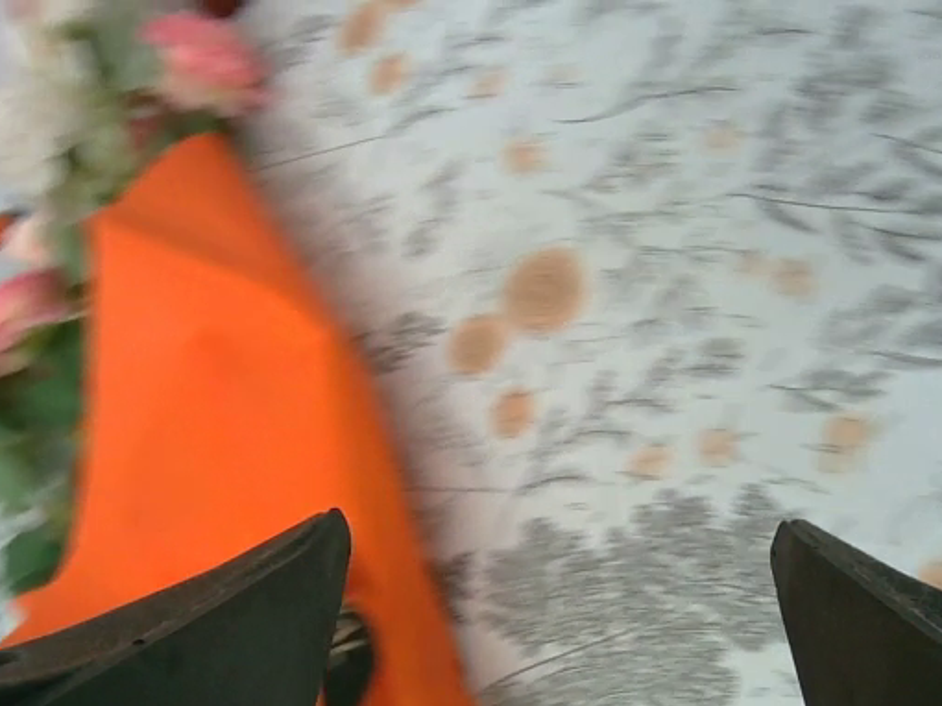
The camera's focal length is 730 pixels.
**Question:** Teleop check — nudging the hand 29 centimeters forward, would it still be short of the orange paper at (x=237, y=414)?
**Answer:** No

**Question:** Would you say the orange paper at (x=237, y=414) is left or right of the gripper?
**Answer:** Left

